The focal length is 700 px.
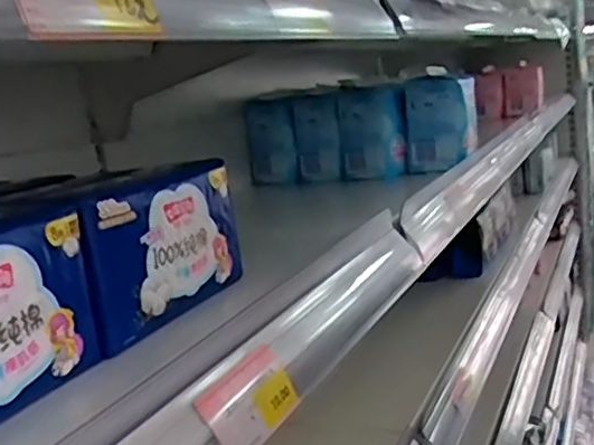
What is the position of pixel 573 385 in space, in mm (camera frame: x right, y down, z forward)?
(1006, 593, 2496)

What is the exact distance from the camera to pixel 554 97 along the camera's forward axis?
2.55m

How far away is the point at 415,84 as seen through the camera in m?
0.87

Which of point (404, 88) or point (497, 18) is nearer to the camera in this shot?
point (404, 88)

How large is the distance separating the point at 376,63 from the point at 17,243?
114.0cm

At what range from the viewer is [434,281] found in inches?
45.00

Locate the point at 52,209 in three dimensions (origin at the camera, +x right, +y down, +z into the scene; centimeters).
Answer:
(-11.6, -0.6, 33.6)

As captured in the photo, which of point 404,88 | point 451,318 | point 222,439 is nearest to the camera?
point 222,439

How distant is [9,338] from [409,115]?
63.0cm

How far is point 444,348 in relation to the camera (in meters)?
1.22

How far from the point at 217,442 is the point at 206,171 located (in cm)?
18.8

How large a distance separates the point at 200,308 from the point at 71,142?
0.35 m

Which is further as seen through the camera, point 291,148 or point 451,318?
point 451,318

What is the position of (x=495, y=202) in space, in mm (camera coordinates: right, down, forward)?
(377, -37, 1311)

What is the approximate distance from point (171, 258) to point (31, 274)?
10.0 centimetres

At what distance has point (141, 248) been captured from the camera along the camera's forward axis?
384 millimetres

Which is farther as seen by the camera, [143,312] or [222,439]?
[143,312]

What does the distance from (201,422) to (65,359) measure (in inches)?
2.89

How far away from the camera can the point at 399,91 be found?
2.796 feet

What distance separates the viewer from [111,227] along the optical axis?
1.196 feet

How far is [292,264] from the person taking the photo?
81.8cm

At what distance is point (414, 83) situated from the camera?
2.864ft

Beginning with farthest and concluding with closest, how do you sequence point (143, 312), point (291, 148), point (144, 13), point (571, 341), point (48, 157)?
point (571, 341) > point (291, 148) > point (48, 157) > point (143, 312) > point (144, 13)
